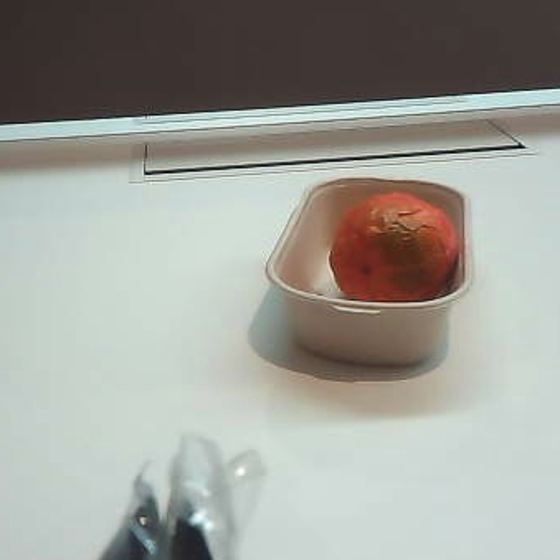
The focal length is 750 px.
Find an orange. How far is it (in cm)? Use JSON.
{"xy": [395, 246], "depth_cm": 42.0}
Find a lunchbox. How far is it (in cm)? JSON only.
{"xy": [370, 321], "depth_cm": 38.4}
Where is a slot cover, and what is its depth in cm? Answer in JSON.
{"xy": [329, 147], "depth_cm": 75.8}
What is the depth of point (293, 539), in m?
0.31
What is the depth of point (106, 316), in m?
0.48
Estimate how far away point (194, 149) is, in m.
0.77
